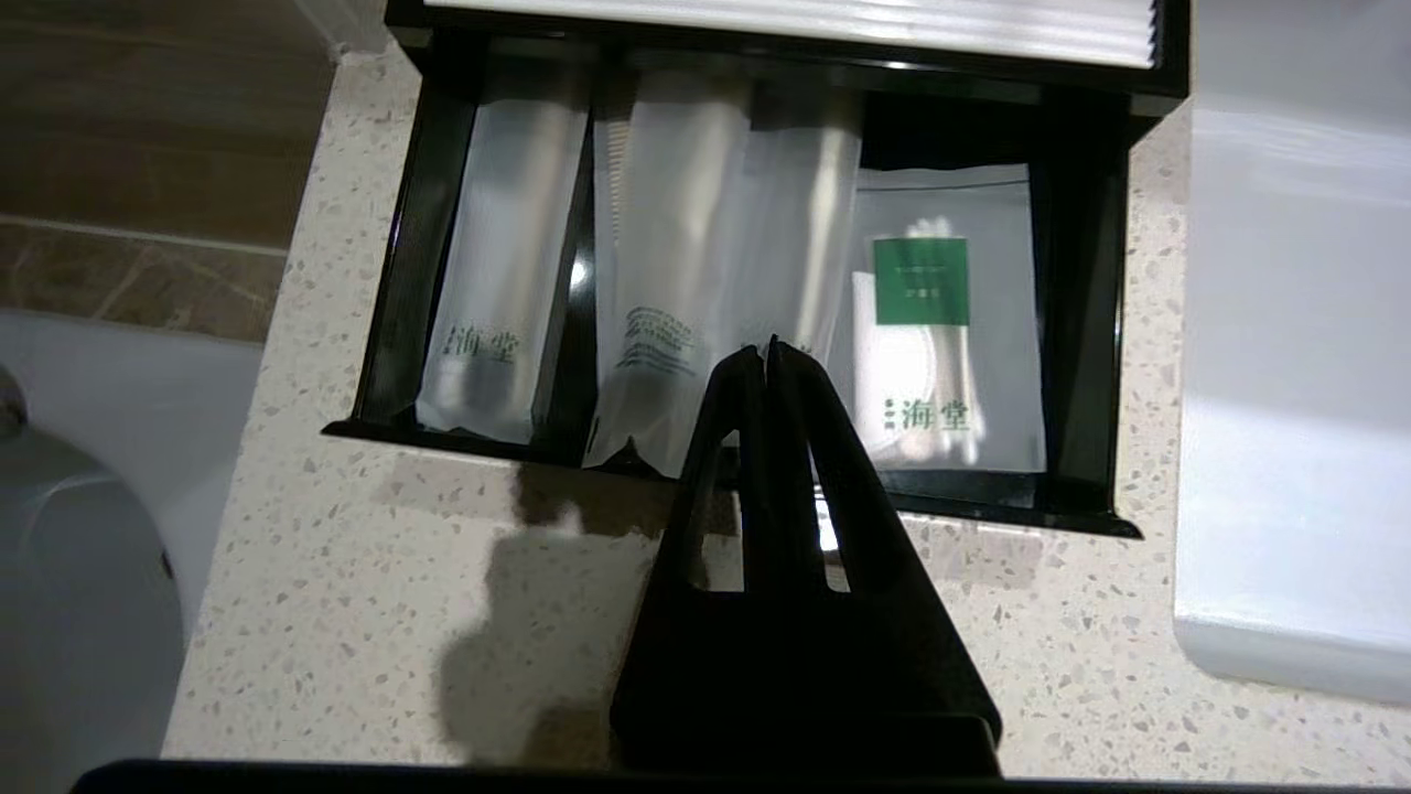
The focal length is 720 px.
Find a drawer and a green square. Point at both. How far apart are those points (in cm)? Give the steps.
Drawer: pixel (962, 108), depth ≈ 20.8 cm
Green square: pixel (918, 263), depth ≈ 22.2 cm
Difference in the image plane ≈ 4.3 cm
Depth difference = 22.2 - 20.8 = 1.4 cm
Distance = √(difference in the image plane² + depth difference²) = √(4.3² + 1.4²) = 4.5 cm
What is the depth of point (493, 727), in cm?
22.7
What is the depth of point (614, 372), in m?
0.20
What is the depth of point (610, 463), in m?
0.19
